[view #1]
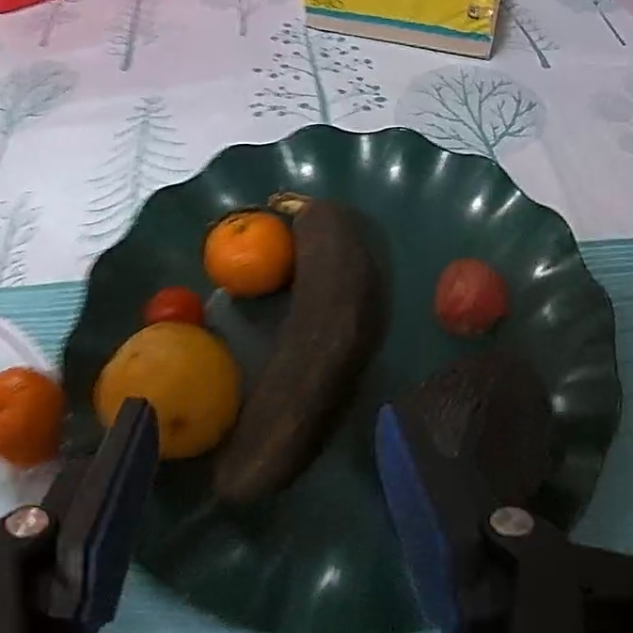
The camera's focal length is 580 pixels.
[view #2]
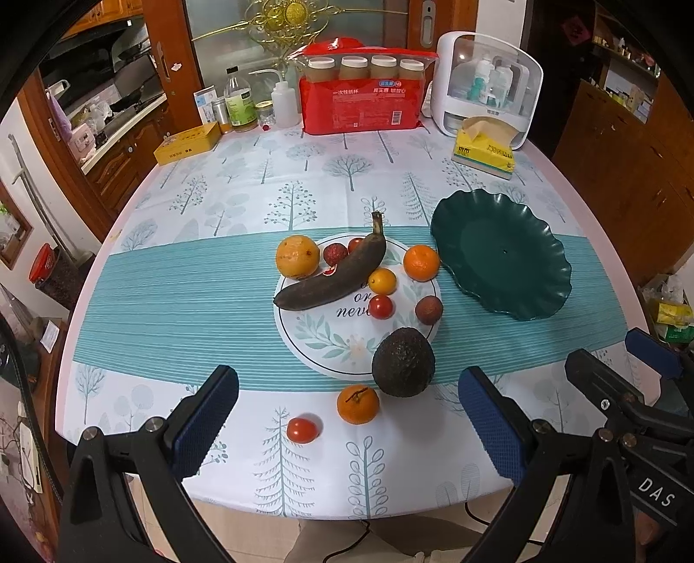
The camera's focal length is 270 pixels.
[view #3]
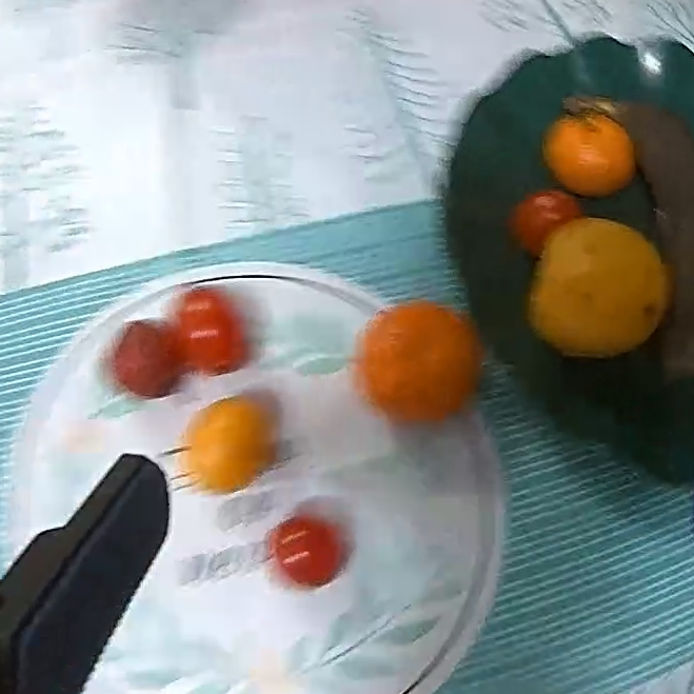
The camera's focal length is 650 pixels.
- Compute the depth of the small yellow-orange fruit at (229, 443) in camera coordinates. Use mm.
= 213
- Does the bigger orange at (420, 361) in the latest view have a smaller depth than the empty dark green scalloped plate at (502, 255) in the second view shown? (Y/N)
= Y.
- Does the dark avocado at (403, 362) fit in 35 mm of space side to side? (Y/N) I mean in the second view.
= N.
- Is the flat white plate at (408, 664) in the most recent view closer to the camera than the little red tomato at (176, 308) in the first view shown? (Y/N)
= Y.
